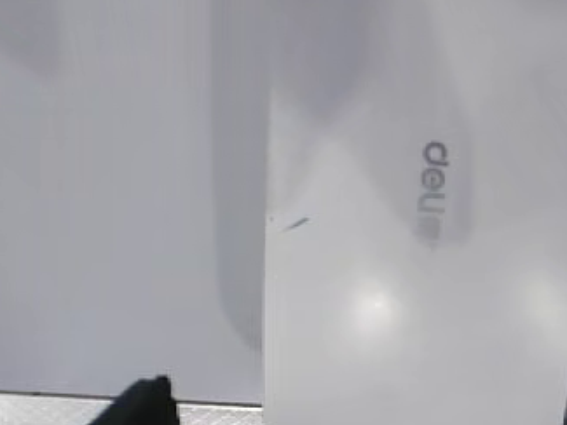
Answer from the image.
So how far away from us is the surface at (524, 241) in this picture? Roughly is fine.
Around 15 centimetres.

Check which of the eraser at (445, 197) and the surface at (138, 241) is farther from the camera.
The surface at (138, 241) lies farther out.

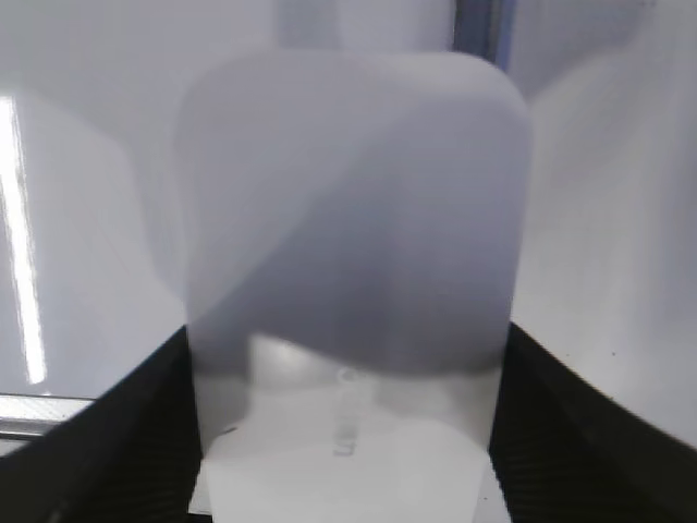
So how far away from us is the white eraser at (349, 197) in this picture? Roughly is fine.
Around 9 centimetres.

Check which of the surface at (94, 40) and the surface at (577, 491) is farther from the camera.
The surface at (94, 40) lies farther out.

